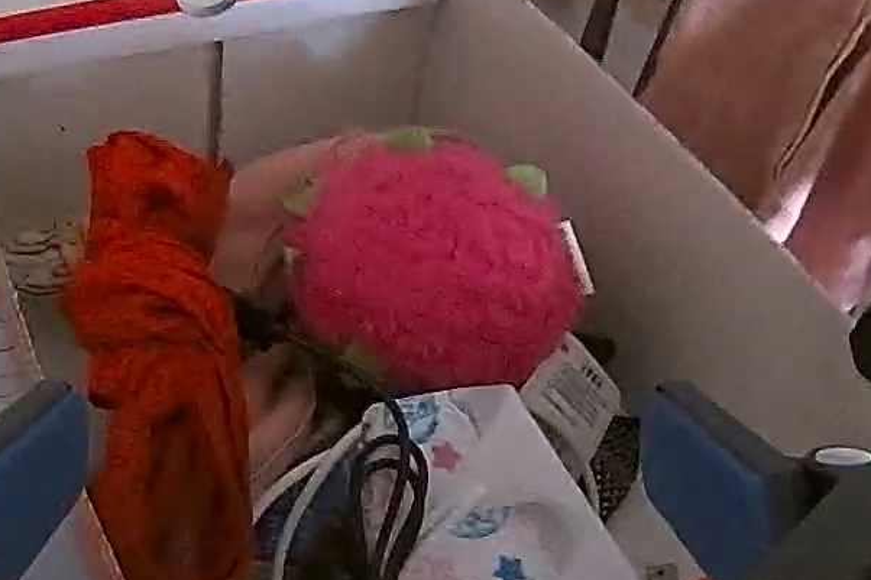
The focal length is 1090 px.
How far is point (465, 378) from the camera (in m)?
0.31
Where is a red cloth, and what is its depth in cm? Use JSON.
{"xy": [146, 308], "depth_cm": 29.3}
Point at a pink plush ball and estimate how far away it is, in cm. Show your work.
Location: (436, 269)
Opposite edges: (318, 186), (549, 352)
Apparent size = sqrt((549 - 318)^2 + (352 - 186)^2) = 284 px
Physical size ≈ 8.7 cm
Distance from the camera = focal length * physical size / apparent size = 1090 * 8.7 / 284 = 33.4 cm
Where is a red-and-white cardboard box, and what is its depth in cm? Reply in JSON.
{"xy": [420, 33], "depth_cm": 46.0}
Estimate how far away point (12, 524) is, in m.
0.11
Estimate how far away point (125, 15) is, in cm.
38.5
